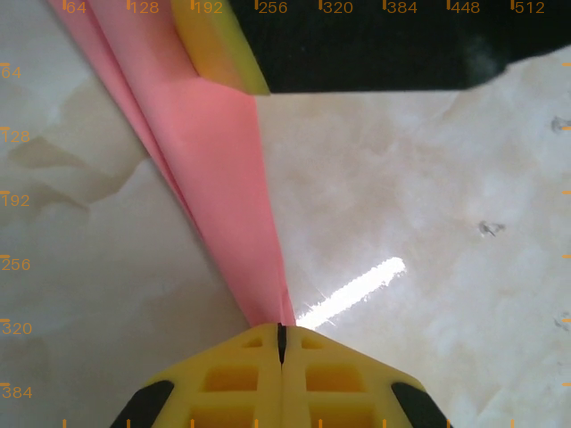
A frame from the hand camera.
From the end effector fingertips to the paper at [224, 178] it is 1.8 inches.
